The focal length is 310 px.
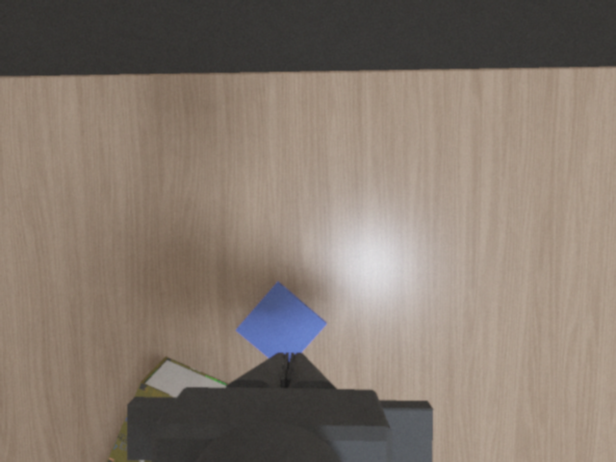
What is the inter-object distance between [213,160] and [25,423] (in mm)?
252

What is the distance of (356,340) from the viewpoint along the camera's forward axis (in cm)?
23.3

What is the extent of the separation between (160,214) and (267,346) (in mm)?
125

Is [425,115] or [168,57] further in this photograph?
[168,57]

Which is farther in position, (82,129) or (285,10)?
(285,10)

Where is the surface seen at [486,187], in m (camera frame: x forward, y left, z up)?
(0.223, -0.129, 0.032)

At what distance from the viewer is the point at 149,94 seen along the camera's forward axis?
0.726 feet

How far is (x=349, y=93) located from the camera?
22.0 cm

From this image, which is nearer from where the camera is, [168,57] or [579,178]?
[579,178]

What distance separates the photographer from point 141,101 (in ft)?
0.728

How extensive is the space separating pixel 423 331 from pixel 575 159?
165 mm

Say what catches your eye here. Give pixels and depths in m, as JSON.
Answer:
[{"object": "tile", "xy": [281, 323], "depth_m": 0.227}]

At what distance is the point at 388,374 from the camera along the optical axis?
0.768 feet

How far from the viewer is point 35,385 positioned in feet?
0.781

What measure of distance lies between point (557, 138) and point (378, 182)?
130 millimetres

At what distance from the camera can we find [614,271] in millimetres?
227

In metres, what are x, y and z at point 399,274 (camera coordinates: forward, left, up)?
(0.229, -0.068, -0.032)

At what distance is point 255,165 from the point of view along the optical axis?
22.4 centimetres
